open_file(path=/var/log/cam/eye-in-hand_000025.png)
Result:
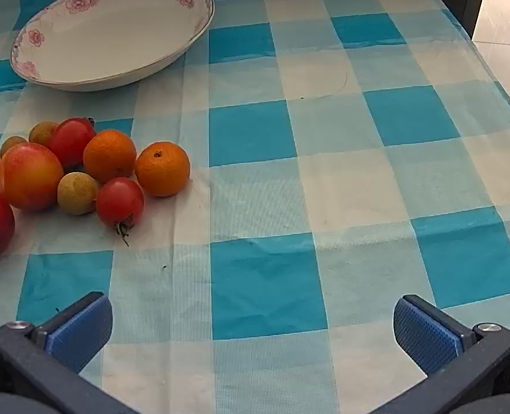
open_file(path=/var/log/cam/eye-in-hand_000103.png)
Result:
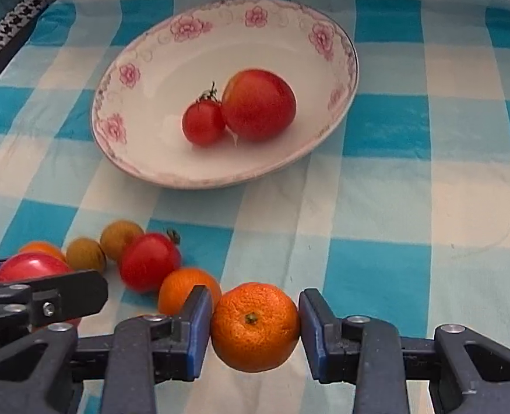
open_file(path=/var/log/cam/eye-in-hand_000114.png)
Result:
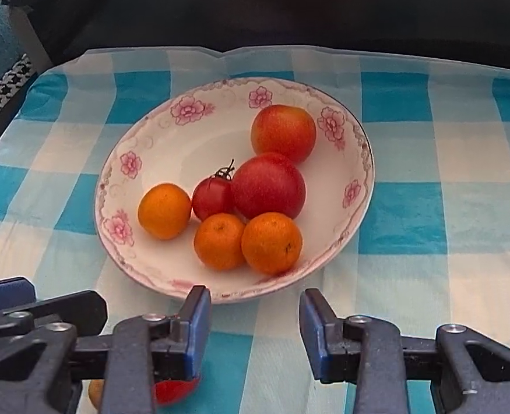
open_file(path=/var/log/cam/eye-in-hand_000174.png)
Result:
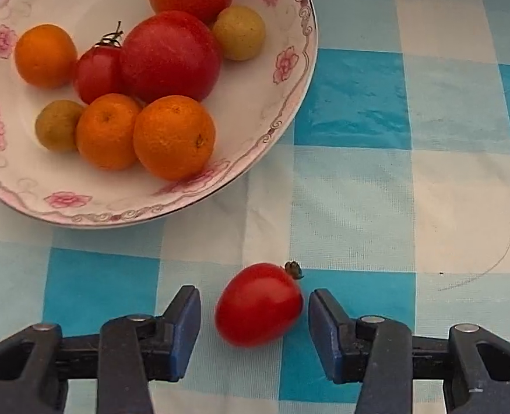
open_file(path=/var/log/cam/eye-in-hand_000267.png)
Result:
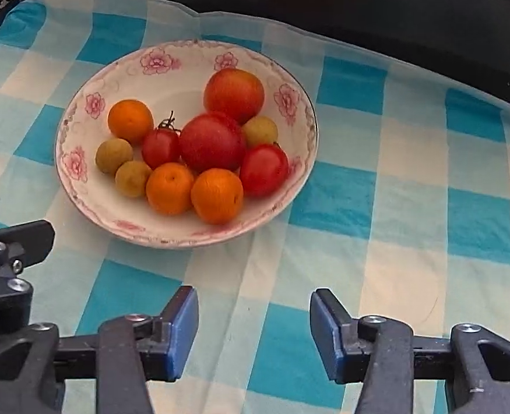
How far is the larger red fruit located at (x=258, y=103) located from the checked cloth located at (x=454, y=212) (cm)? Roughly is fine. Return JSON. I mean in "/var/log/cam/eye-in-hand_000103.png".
{"result_cm": 13}

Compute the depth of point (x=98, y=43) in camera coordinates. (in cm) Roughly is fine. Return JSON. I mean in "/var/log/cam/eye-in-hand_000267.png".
{"result_cm": 38}

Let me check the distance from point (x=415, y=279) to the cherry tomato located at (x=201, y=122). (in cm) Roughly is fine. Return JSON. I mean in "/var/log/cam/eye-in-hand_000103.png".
{"result_cm": 16}

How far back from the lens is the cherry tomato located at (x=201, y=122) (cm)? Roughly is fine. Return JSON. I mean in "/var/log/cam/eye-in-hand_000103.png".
{"result_cm": 27}

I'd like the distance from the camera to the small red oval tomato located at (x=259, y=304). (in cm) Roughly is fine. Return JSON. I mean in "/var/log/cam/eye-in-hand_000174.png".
{"result_cm": 14}

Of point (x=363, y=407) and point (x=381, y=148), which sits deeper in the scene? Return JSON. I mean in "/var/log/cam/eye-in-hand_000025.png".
{"result": "point (x=381, y=148)"}

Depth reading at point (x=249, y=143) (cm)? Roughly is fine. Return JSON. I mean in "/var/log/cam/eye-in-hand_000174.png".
{"result_cm": 17}

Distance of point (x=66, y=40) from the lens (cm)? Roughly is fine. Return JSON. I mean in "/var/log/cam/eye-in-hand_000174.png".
{"result_cm": 19}

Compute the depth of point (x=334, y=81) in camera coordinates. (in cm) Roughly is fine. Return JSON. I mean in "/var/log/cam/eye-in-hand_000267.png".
{"result_cm": 36}

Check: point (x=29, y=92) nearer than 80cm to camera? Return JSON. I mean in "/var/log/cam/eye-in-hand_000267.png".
{"result": true}

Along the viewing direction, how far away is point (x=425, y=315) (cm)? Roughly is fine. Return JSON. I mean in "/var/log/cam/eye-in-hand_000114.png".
{"result_cm": 23}

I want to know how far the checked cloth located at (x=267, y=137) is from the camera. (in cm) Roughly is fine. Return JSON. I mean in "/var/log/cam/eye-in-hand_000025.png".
{"result_cm": 29}

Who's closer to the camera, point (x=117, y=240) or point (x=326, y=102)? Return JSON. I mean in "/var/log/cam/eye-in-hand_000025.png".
{"result": "point (x=117, y=240)"}

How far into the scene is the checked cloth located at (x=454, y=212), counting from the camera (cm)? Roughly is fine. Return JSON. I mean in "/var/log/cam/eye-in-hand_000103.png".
{"result_cm": 23}

